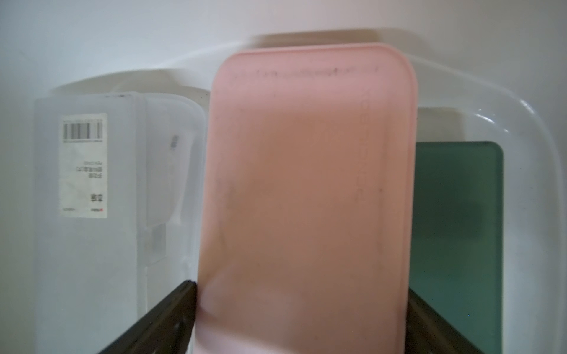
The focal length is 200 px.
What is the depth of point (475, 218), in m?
0.11
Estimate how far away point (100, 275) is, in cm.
11.7
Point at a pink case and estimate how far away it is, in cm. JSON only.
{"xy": [304, 266], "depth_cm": 8.4}
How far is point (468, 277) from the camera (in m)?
0.11
